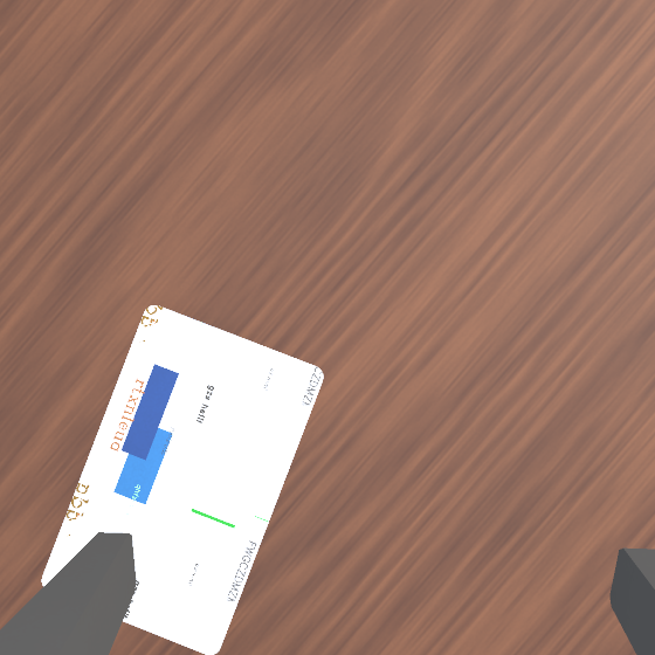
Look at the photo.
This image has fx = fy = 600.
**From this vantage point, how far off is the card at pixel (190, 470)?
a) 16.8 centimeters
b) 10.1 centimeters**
a)

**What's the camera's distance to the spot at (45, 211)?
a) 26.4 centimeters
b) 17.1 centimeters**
b)

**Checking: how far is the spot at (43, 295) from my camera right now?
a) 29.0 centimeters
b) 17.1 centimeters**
b)

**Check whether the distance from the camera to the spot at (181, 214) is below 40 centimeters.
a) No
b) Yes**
b)

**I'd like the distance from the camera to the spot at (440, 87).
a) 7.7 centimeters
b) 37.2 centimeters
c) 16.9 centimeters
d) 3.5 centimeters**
c)

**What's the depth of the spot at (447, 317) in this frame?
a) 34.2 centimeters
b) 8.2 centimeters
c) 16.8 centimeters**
c)

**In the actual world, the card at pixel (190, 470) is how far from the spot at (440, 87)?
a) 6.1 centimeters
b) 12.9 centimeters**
b)

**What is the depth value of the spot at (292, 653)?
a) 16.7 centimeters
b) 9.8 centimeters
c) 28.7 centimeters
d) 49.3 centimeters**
a)

